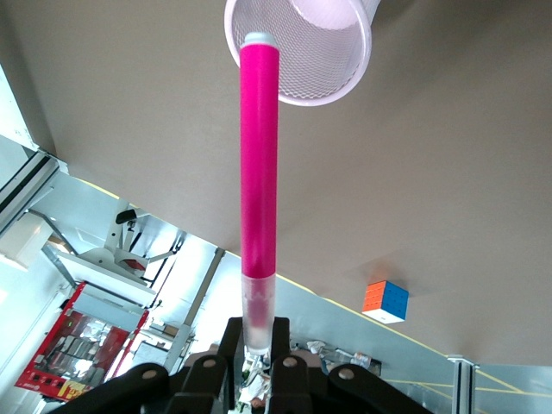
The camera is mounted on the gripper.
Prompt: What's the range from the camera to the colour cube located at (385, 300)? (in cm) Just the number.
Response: 63

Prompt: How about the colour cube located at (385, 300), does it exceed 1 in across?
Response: yes

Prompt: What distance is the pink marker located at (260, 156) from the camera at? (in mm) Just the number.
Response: 119

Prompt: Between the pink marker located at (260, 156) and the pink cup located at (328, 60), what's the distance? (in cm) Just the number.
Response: 16

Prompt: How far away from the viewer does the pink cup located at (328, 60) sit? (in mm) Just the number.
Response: 244

